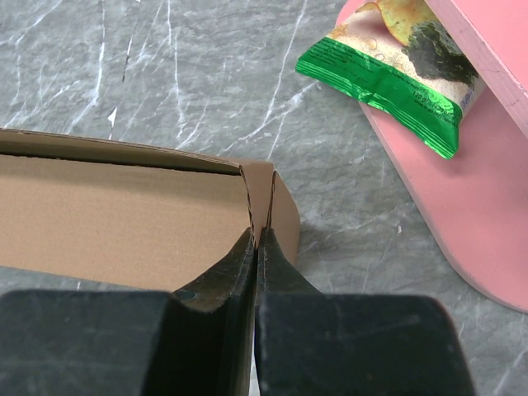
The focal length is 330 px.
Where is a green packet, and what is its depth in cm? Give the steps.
Pixel: (391, 57)
Endpoints: (341, 24), (474, 103)
Span in pixels = √((474 − 341)² + (103 − 24)²) = 155 px
Physical span ≈ 13.9 cm
Depth = focal length × physical span / span in pixels = 330 × 13.9 / 155 = 29.6 cm
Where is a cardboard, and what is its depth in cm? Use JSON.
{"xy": [101, 210], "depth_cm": 16.2}
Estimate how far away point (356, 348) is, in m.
0.030
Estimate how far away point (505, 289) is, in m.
0.273
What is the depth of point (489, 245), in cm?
28.3
